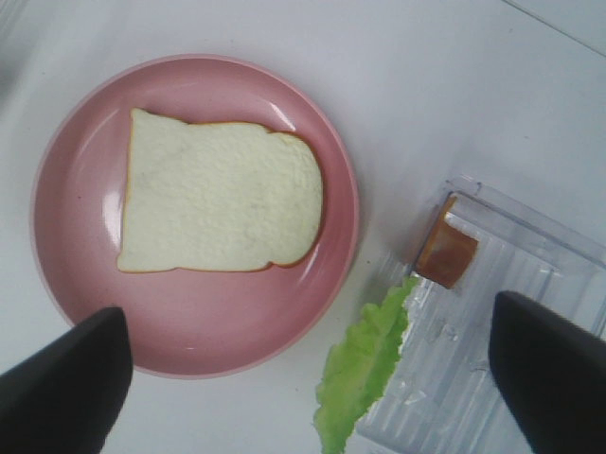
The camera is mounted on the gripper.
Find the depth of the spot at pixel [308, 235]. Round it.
32 centimeters
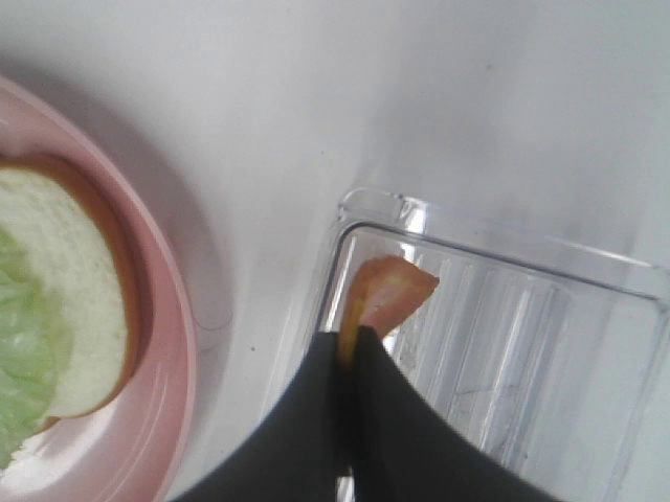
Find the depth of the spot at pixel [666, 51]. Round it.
23 centimeters
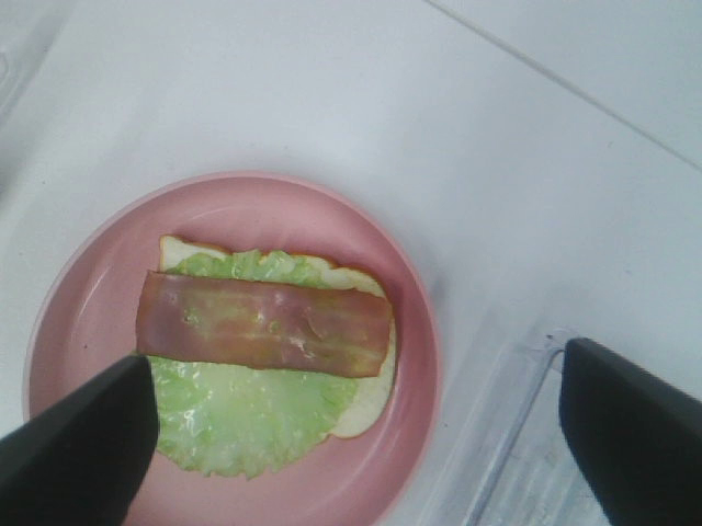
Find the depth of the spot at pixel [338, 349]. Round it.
29 centimeters
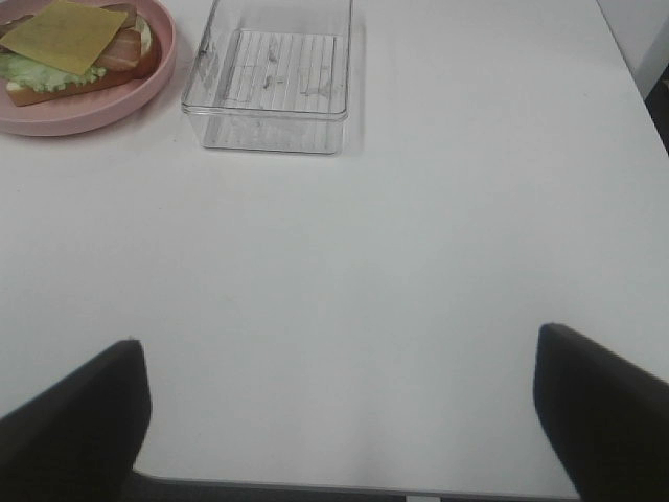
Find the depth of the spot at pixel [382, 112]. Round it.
48 centimeters
